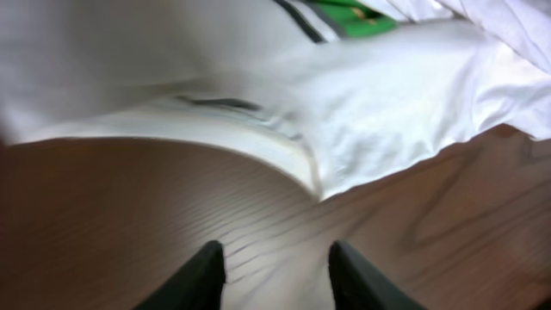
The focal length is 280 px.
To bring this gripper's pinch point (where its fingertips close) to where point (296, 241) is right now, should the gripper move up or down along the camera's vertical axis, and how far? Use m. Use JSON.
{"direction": "down", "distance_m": 0.030}

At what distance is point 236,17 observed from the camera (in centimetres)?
17.6

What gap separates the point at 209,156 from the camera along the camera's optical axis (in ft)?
0.602

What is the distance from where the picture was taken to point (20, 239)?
0.164m

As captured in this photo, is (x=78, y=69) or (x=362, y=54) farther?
(x=362, y=54)

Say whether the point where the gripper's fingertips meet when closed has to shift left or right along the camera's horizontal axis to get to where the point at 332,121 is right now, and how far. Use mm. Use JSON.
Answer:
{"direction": "right", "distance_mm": 40}

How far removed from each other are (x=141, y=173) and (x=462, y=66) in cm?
24.5

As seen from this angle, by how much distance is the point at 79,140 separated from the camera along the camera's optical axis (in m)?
0.164

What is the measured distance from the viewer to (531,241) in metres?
0.269

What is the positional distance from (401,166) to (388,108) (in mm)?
47

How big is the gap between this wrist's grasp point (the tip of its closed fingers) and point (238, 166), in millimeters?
101

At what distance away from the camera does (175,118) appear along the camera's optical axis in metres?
0.175

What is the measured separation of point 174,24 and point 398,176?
7.57 inches

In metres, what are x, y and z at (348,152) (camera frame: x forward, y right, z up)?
(0.207, 0.052, 0.002)

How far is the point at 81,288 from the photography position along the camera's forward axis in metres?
0.175

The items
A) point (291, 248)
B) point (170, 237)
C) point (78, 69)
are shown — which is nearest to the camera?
point (78, 69)

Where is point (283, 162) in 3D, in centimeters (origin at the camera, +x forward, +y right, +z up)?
(19.6, 0.4, -0.5)

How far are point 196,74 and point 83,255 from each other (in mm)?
134

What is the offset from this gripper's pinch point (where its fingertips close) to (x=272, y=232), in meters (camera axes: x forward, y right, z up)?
(0.106, -0.003, -0.021)

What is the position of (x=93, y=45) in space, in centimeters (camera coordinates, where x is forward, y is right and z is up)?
(15.9, -10.6, 6.3)

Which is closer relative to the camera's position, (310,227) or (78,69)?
(78,69)

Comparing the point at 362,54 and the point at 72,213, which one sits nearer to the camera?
the point at 72,213

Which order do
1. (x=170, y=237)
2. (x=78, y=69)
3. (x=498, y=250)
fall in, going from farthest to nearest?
(x=498, y=250) → (x=170, y=237) → (x=78, y=69)

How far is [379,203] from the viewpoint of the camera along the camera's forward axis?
220 millimetres

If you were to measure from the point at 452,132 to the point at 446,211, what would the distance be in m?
0.068

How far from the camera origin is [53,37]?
15.4 cm

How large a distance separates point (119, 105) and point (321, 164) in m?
0.137
